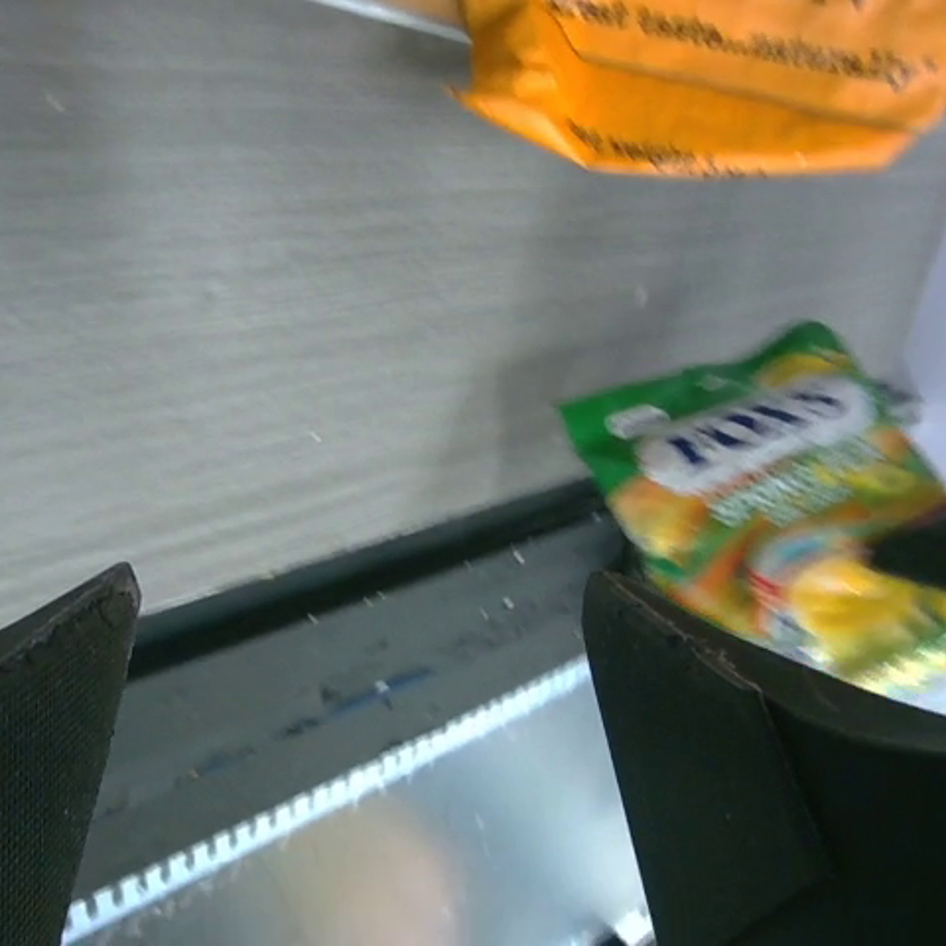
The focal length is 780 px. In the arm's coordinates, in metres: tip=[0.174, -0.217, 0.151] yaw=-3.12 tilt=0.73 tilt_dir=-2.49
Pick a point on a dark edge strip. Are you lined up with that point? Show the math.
Dark edge strip: pixel (178, 635)
Spot straight below the gripper: (118, 376)
Offset right in the picture: about 0.010 m
Offset up in the picture: about -0.116 m
Picture right, in the arm's axes = (cos(yaw), sin(yaw)) = (cos(-3.12), sin(-3.12)) = (-1.000, -0.022)
Picture up, in the arm's axes = (-sin(yaw), cos(yaw)) = (0.022, -1.000)
Move = offset right * picture right + offset up * picture up = 0.010 * (-1.000, -0.022) + (-0.116) * (0.022, -1.000) = (-0.013, 0.116) m
Target = tip + move = (0.174, -0.217) + (-0.013, 0.116) = (0.161, -0.101) m
Distance to move = sqrt((-0.013)^2 + 0.116^2) = 0.117 m
Lined up (within 0.02 m)? 0.117 >= 0.02, so no
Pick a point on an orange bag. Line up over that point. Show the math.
Orange bag: pixel (651, 87)
Spot straight below the gripper: (118, 376)
Offset right in the picture: about 0.166 m
Offset up in the picture: about 0.084 m
Picture right, in the arm's axes = (cos(yaw), sin(yaw)) = (cos(-3.12), sin(-3.12)) = (-1.000, -0.022)
Picture up, in the arm's axes = (-sin(yaw), cos(yaw)) = (0.022, -1.000)
Move = offset right * picture right + offset up * picture up = 0.166 * (-1.000, -0.022) + 0.084 * (0.022, -1.000) = (-0.164, -0.088) m
Target = tip + move = (0.174, -0.217) + (-0.164, -0.088) = (0.010, -0.305) m
Distance to move = sqrt((-0.164)^2 + (-0.088)^2) = 0.186 m
Lined up to begin with (within 0.02 m)? 0.186 >= 0.02, so no
